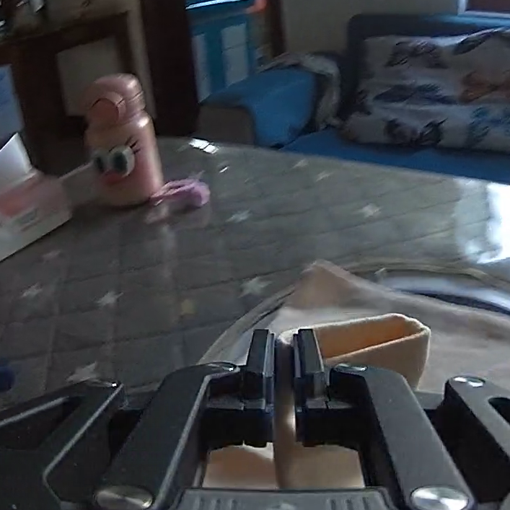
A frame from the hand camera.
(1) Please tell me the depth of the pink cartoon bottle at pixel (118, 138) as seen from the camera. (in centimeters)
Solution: The camera is 60.4 centimeters from the pink cartoon bottle at pixel (118, 138).
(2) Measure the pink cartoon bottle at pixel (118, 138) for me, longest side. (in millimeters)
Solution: It's 158 millimeters long.
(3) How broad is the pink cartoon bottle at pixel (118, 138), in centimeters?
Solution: 8.4 centimeters or so.
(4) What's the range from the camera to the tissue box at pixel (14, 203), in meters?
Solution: 0.551 meters.
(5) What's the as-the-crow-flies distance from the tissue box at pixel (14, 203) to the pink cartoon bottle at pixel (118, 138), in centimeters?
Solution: roughly 14.4 centimeters
